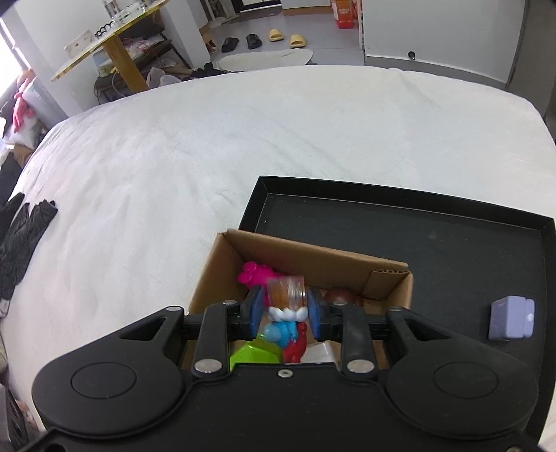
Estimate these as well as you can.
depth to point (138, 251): 35 centimetres
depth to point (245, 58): 146 centimetres
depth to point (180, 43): 124 centimetres
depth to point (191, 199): 37 centimetres
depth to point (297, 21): 176 centimetres
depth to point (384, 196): 29 centimetres
